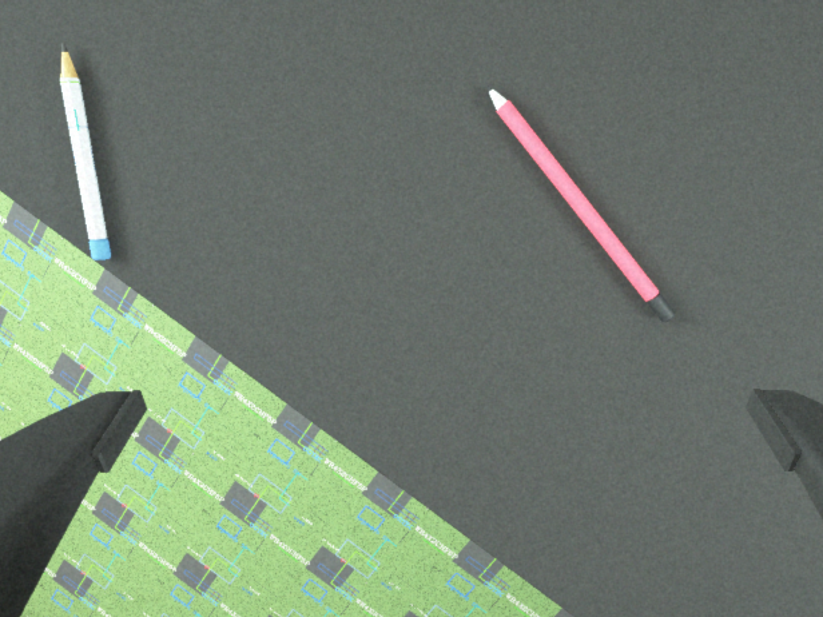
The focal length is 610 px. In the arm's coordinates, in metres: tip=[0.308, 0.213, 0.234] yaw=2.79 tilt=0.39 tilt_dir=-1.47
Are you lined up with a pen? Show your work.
Pen: pixel (581, 207)
Going straight down, the gripper lands at: (521, 252)
Error right in the picture: about 0.027 m
Error up in the picture: about 0.022 m
Picture right, in the arm's axes = (cos(yaw), sin(yaw)) = (cos(2.79), sin(2.79)) = (-0.939, 0.344)
Picture up, in the arm's axes = (-sin(yaw), cos(yaw)) = (-0.344, -0.939)
Move = error right * picture right + error up * picture up = 0.027 * (-0.939, 0.344) + 0.022 * (-0.344, -0.939) = (-0.033, -0.011) m
Target = tip + move = (0.308, 0.213) + (-0.033, -0.011) = (0.275, 0.202) m
Length of the move = sqrt((-0.033)^2 + (-0.011)^2) = 0.035 m
Lined up (within 0.02 m)? 0.035 >= 0.02, so no
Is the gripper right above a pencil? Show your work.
Pencil: pixel (83, 159)
Going straight down, the gripper lands at: (521, 252)
Error right in the picture: about -0.223 m
Error up in the picture: about 0.043 m
Picture right, in the arm's axes = (cos(yaw), sin(yaw)) = (cos(2.79), sin(2.79)) = (-0.939, 0.344)
Picture up, in the arm's axes = (-sin(yaw), cos(yaw)) = (-0.344, -0.939)
Move = error right * picture right + error up * picture up = -0.223 * (-0.939, 0.344) + 0.043 * (-0.344, -0.939) = (0.195, -0.117) m
Target = tip + move = (0.308, 0.213) + (0.195, -0.117) = (0.503, 0.096) m
Length of the move = sqrt(0.195^2 + (-0.117)^2) = 0.227 m
Lined up (within 0.02 m)? 0.227 >= 0.02, so no
